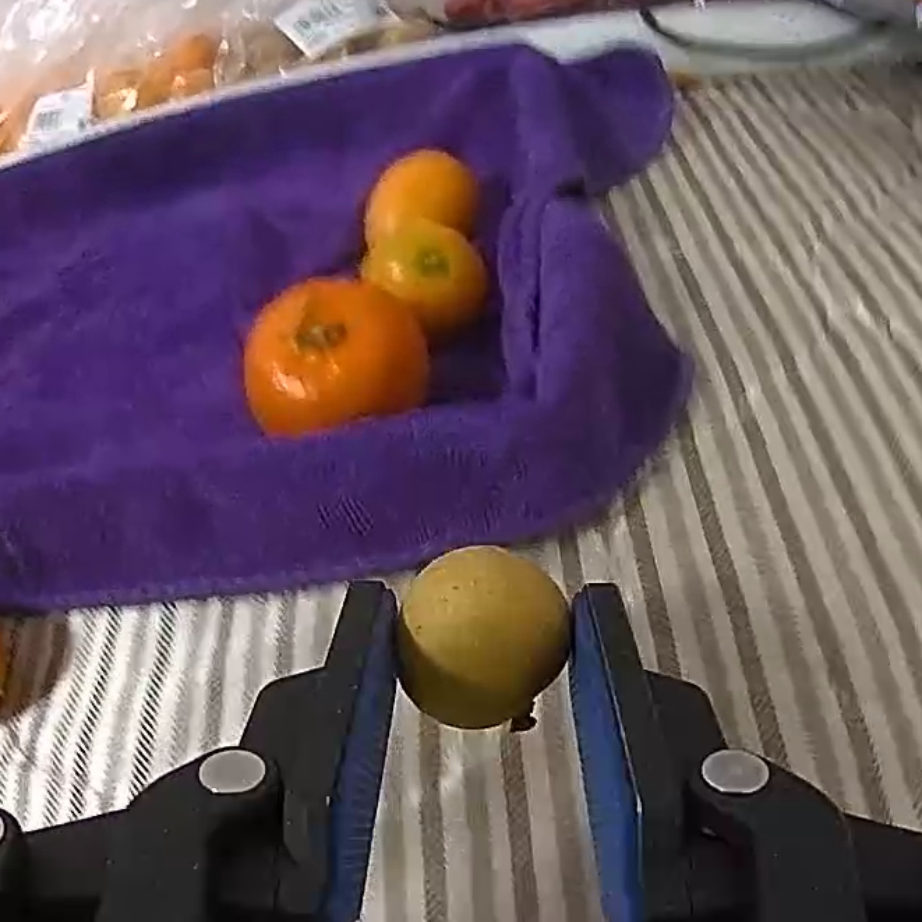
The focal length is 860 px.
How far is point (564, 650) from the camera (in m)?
0.114
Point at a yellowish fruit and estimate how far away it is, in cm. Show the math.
Position in the image: (483, 635)
Endpoints: (484, 547), (484, 730)
Apparent size = 730 − 547 = 183 px
Real size ≈ 2.5 cm
Depth = focal length × real size / apparent size = 860 × 2.5 / 183 = 11.7 cm
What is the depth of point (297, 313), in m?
0.189
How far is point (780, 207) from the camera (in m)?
0.264
